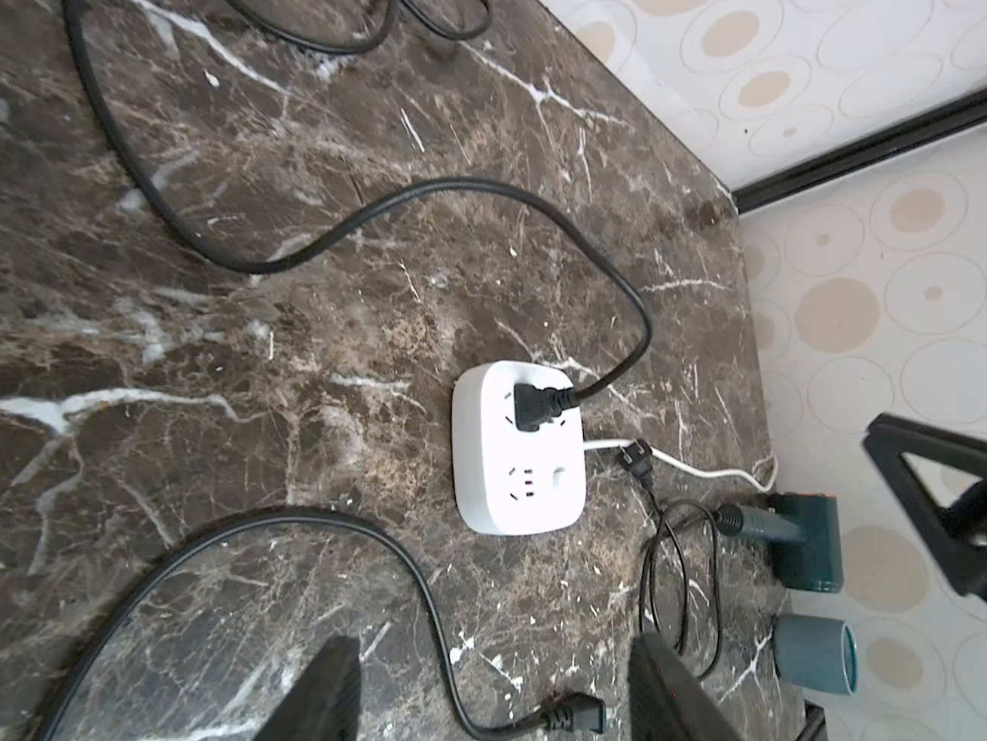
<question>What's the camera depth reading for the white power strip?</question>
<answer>29.1 centimetres</answer>
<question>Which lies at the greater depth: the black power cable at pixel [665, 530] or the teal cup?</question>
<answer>The teal cup</answer>
